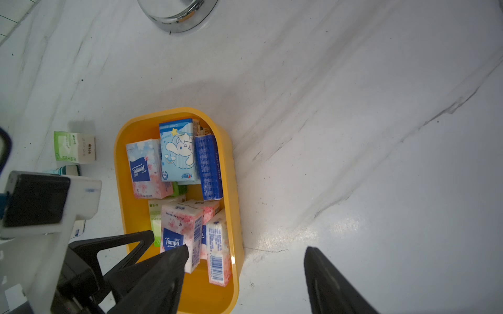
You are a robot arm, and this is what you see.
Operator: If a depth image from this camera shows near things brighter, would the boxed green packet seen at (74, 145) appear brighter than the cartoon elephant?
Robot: No
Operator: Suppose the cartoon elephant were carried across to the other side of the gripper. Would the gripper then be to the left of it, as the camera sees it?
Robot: Yes
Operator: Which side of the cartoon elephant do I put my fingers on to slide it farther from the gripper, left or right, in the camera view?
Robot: Right
